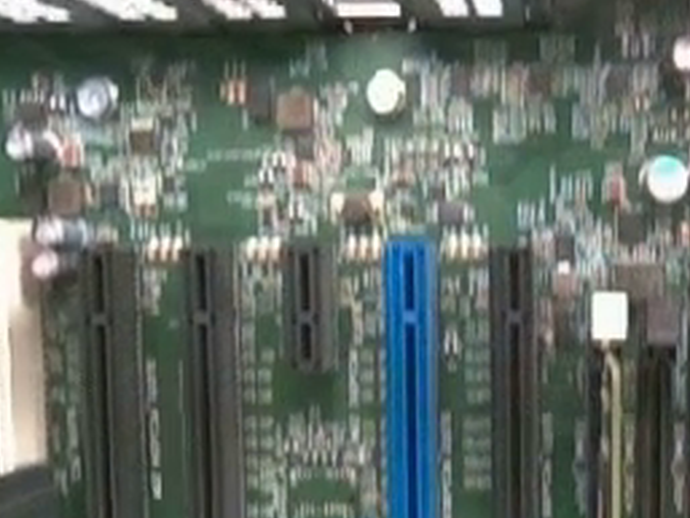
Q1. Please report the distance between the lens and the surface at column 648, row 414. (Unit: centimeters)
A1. 20.7 centimeters

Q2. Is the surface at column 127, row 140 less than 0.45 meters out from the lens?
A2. Yes

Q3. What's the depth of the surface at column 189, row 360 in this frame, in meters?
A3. 0.222 meters

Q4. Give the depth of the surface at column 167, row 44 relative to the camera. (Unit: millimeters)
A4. 226 millimeters

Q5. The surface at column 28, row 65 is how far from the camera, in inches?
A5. 9.1 inches

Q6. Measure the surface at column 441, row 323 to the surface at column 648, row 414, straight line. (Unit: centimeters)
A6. 4.6 centimeters

